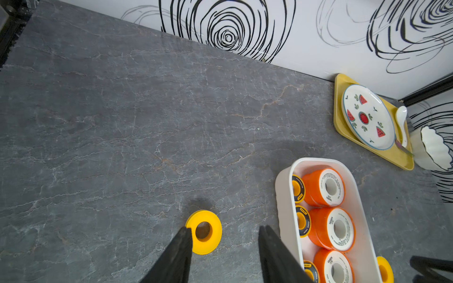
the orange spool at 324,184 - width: 3.2 in
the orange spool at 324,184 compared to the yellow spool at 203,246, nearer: The yellow spool
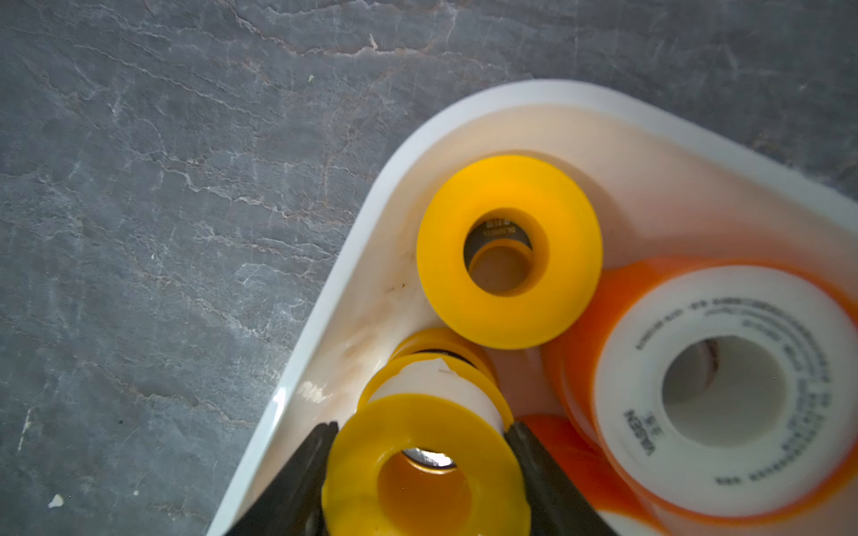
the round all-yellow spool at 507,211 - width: 2.2 in
